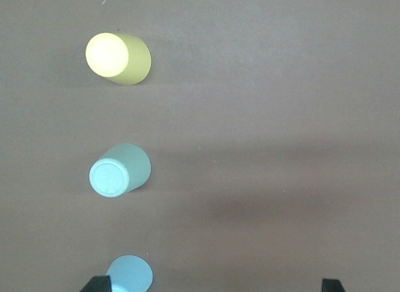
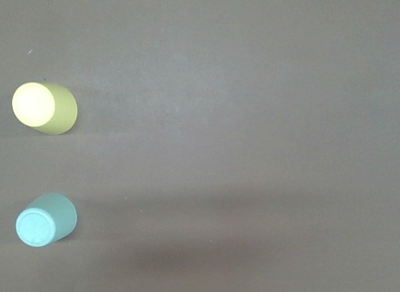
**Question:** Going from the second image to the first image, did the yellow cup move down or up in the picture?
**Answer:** up

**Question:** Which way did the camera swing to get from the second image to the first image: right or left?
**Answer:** left

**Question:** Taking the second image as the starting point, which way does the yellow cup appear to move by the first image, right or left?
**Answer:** right

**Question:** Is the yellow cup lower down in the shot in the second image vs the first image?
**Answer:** yes

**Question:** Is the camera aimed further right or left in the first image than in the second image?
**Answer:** left

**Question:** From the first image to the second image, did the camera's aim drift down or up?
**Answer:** up

